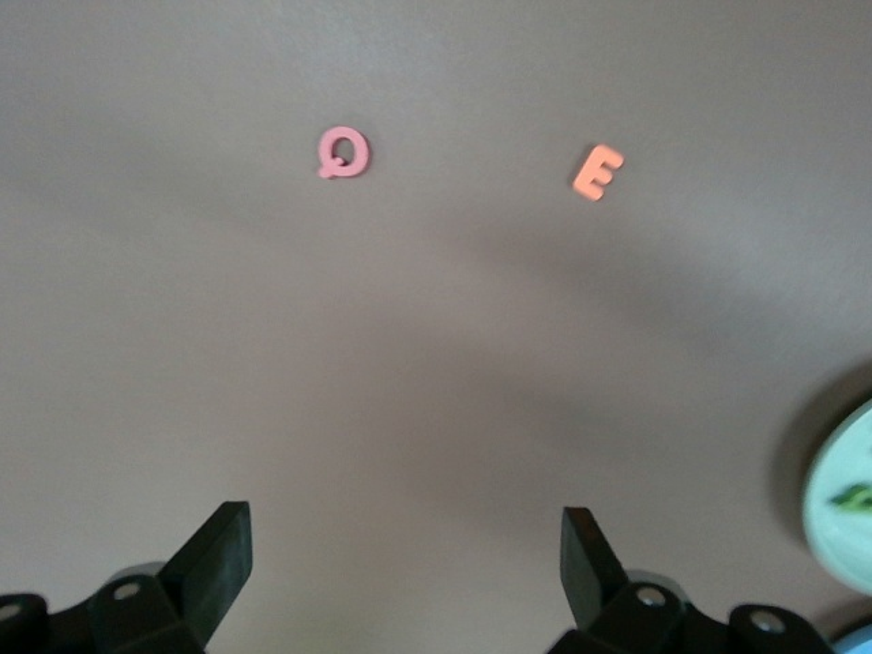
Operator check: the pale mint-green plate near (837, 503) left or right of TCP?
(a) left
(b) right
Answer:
b
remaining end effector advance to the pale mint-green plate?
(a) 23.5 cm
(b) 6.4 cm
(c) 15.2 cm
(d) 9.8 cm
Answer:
a
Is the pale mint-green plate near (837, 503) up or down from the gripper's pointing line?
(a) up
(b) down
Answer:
b
